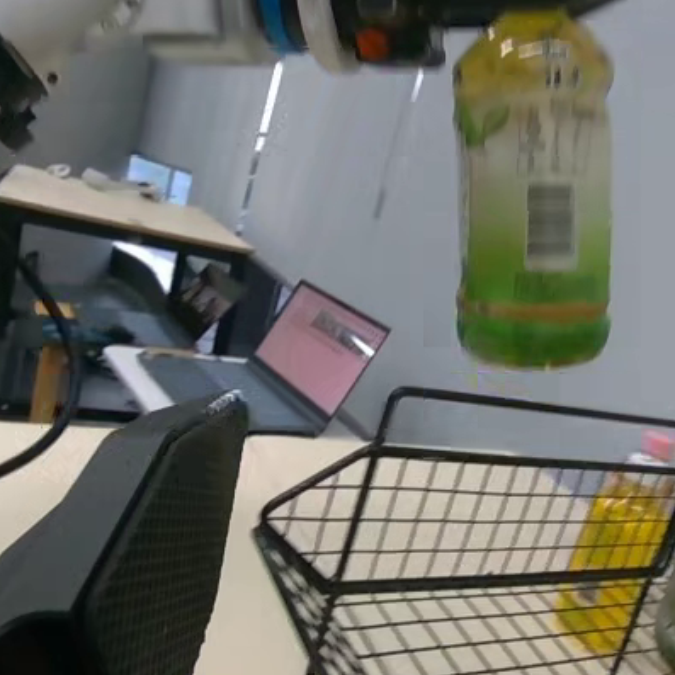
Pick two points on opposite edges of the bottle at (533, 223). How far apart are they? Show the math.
True span ≈ 12.5 cm
Endpoints: (533, 12), (533, 368)
Span in pixels = 368 - 12 = 356 px
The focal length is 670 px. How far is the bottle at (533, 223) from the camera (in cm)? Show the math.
Depth = focal length * true span / span in pixels = 670 * 12.5 / 356 = 23.5 cm
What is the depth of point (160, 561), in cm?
6.9
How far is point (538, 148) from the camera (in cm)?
22.7
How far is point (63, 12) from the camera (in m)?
0.246
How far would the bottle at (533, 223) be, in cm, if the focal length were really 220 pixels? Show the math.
Depth = focal length * true span / span in pixels = 220 * 12.5 / 356 = 7.7 cm
